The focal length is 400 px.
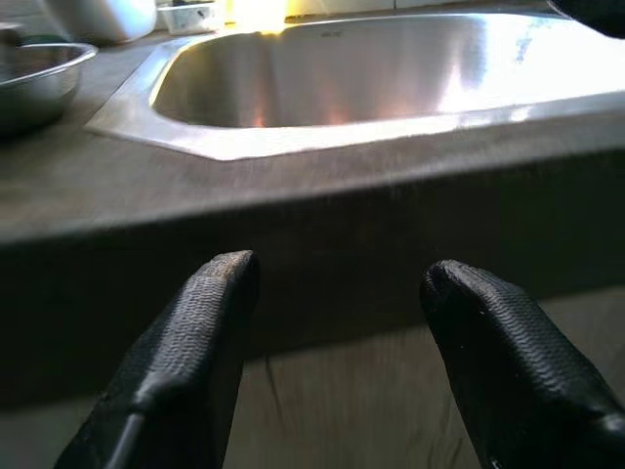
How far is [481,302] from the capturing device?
76 millimetres

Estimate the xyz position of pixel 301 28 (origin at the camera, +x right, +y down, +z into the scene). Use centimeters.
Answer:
(-1.6, -28.6, 54.4)

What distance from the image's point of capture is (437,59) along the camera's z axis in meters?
0.559

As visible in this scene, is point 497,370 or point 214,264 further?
point 214,264

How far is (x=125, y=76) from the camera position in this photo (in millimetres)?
305

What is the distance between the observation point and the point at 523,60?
477 millimetres

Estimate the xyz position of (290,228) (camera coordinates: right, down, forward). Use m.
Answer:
(-0.007, -0.002, 0.130)

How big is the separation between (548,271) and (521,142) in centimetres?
5.9

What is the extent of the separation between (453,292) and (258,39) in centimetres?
52.9

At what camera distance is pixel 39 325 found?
0.438ft

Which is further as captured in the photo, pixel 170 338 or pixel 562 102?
pixel 562 102

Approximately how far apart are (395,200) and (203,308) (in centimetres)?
8.1

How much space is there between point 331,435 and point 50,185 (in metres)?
0.205

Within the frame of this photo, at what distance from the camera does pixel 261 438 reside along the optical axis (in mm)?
231

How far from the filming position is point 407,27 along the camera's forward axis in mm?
555

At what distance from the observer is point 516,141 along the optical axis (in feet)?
0.491

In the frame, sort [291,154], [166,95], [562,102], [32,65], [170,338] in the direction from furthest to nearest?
[166,95] → [32,65] → [562,102] → [291,154] → [170,338]

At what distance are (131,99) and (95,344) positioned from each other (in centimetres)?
16.2

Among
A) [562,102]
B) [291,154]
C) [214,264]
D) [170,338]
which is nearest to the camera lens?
[170,338]

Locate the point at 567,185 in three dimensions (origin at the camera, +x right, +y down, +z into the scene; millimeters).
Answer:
(93, -18, 142)

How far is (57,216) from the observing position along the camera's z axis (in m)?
0.125

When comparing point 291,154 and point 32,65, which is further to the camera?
point 32,65
